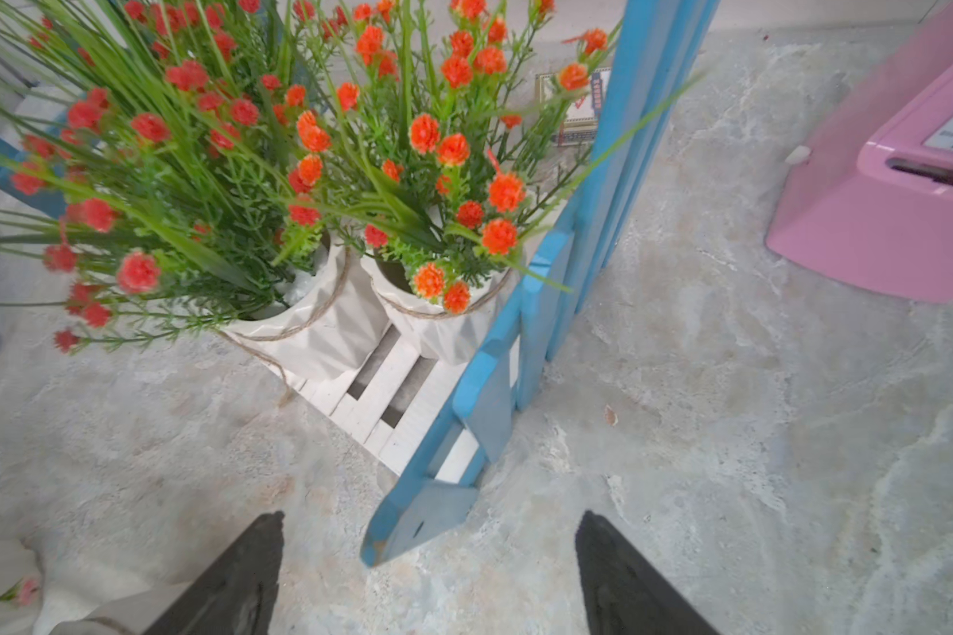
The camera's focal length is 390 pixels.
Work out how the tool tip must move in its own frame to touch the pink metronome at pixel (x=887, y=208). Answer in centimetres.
Right by 23.4 centimetres, up by 4.2 centimetres, forward by 13.9 centimetres.
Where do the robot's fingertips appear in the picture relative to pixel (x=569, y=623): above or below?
Above.
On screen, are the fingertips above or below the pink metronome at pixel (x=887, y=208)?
Below.
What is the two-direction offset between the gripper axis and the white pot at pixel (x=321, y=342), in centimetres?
Left by 6.7 centimetres, down by 3.2 centimetres.
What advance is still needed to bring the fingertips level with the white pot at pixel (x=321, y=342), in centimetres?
About 13.3 centimetres.
